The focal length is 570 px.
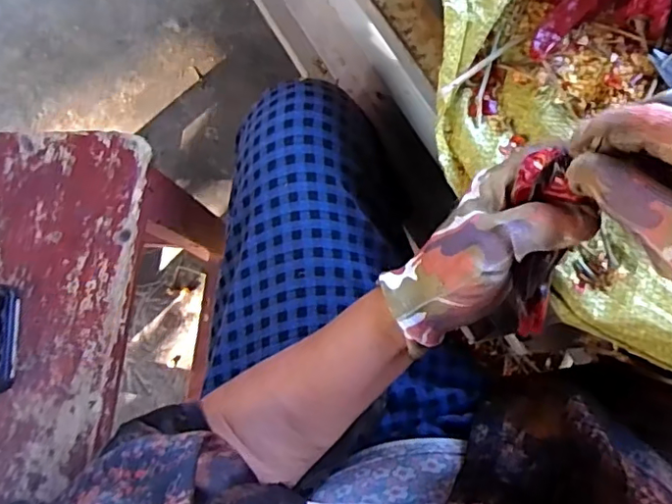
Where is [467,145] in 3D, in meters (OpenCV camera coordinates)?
(0.089, -0.072, 0.372)

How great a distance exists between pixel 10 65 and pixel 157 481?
1.124 metres

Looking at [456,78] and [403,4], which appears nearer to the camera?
[456,78]

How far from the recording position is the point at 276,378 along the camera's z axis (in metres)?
0.348

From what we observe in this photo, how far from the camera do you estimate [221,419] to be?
353mm

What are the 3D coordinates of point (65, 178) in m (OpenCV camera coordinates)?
(-0.215, -0.059, 0.463)

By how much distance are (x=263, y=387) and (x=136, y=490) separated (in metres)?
0.084

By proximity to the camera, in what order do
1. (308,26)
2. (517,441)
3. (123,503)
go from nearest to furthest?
(123,503), (517,441), (308,26)

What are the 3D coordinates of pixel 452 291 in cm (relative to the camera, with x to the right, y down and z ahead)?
(6.0, 2.0, 28.5)

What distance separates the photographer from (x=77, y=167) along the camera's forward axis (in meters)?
0.464

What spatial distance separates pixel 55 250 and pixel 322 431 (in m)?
0.255

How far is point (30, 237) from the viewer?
0.452 meters

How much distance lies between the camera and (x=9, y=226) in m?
0.457

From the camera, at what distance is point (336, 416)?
0.346 meters

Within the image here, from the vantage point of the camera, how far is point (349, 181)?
434mm

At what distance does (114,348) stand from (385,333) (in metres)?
0.225

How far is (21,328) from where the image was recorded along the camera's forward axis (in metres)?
0.440

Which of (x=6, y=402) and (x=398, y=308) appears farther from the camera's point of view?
(x=6, y=402)

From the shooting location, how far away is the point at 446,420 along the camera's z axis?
1.349 ft

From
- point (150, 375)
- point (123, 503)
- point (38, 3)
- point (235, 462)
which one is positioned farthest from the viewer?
point (38, 3)

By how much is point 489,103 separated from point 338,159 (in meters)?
0.121

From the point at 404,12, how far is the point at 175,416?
0.312 metres
